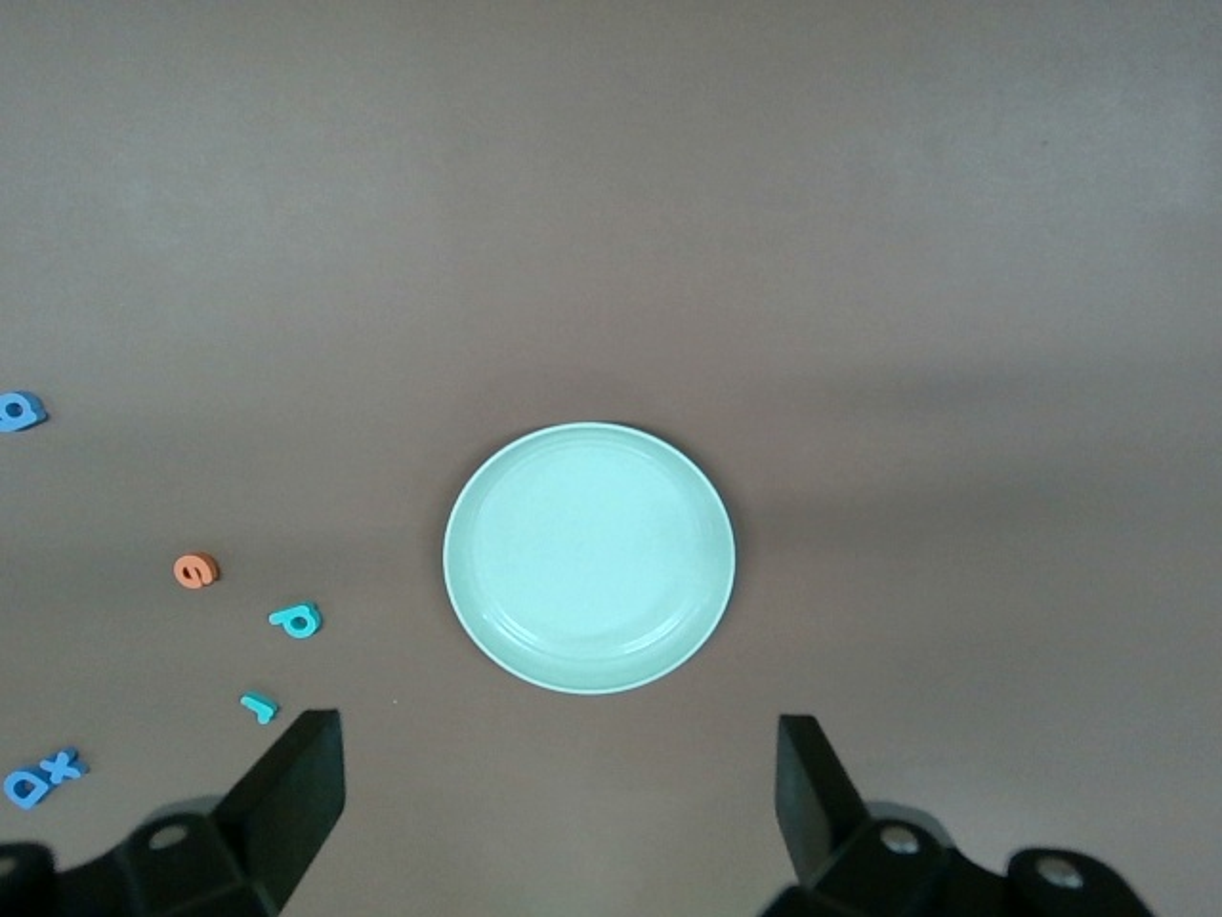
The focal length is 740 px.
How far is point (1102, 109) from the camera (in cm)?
45.4
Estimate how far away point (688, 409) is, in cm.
50.1
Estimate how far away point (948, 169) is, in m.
0.46
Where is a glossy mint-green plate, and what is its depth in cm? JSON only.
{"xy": [587, 535], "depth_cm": 52.0}
